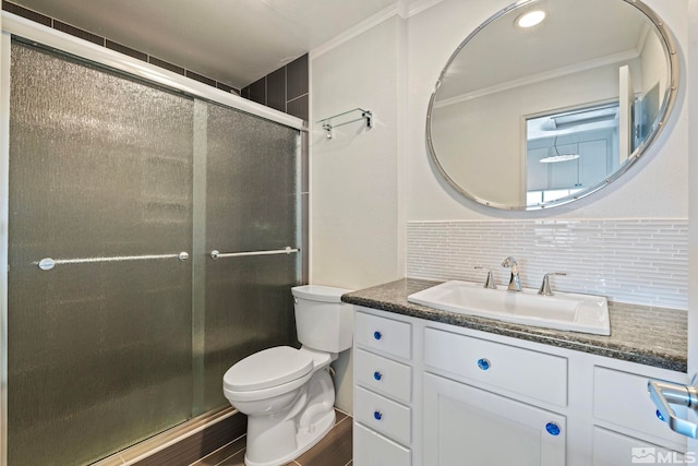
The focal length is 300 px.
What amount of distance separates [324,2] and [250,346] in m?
1.93

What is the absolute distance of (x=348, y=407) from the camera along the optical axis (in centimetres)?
179

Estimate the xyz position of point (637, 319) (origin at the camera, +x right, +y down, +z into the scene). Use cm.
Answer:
(84, 25, 88)

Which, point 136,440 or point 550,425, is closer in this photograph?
point 550,425

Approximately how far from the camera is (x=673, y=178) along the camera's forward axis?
996mm

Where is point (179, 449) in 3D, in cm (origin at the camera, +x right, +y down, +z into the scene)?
(-79, 101, 142)

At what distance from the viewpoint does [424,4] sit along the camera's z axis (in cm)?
155

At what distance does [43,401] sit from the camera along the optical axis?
117cm

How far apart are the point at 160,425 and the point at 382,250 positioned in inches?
54.4

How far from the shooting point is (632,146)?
1054 millimetres

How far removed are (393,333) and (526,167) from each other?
88 cm

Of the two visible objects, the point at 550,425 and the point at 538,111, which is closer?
the point at 550,425

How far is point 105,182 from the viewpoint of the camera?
1300mm

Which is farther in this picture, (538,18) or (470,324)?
(538,18)

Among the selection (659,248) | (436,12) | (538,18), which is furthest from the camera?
(436,12)

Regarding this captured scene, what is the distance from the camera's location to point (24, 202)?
1.12m

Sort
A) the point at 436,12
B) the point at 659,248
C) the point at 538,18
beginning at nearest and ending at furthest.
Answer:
the point at 659,248 → the point at 538,18 → the point at 436,12

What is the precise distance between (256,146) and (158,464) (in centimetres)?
165

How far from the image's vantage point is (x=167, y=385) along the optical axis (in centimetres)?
150

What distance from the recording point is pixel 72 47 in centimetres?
118

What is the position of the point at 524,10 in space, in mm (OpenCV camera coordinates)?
(732, -930, 1269)

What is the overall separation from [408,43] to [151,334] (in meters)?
1.97

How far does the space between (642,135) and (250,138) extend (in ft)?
5.85
